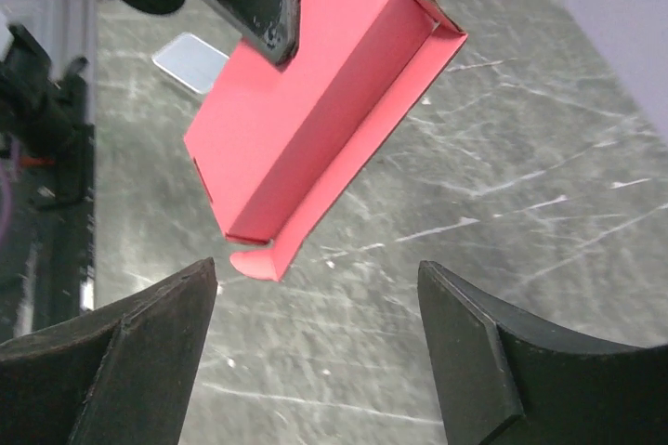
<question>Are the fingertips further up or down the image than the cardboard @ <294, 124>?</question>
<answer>Down</answer>
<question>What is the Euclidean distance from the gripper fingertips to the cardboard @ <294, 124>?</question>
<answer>Approx. 5.9 centimeters</answer>
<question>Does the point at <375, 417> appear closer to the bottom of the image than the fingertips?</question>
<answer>Yes</answer>
